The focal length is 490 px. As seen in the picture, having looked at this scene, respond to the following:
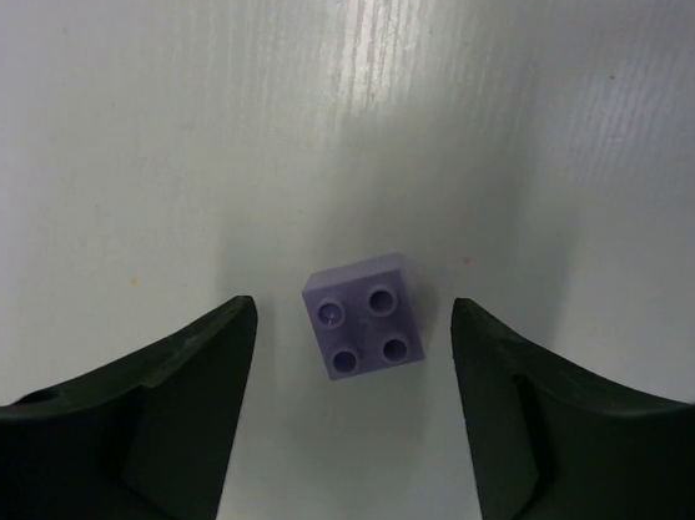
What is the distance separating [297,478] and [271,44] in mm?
149

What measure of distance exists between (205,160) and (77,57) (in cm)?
4.8

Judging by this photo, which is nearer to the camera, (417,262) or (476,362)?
(476,362)

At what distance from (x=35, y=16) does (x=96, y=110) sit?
31 mm

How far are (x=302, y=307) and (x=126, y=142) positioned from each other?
7.6 cm

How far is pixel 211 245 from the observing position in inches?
6.33

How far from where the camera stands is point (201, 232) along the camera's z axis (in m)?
0.160

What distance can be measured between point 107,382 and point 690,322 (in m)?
0.169

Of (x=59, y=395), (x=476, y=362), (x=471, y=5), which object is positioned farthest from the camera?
(x=471, y=5)

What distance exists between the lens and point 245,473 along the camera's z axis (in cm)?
18.2

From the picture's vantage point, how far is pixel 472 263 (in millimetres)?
156

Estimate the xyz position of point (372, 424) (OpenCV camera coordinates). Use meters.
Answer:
(0.009, 0.058, 0.173)

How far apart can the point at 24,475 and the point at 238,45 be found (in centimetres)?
12.4

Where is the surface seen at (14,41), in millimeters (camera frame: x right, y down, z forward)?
(-100, -66, 149)

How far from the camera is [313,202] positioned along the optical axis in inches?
6.08

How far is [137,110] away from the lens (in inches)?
5.96

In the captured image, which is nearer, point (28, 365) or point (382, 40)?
point (382, 40)

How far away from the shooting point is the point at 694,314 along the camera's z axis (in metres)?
0.154

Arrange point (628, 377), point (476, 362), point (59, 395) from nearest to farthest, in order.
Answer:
point (59, 395)
point (476, 362)
point (628, 377)

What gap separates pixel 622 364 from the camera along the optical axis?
161 mm

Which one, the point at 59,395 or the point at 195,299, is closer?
the point at 59,395

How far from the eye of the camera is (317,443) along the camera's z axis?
17.7 centimetres

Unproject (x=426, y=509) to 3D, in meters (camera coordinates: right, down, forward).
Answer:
(0.029, 0.092, 0.180)
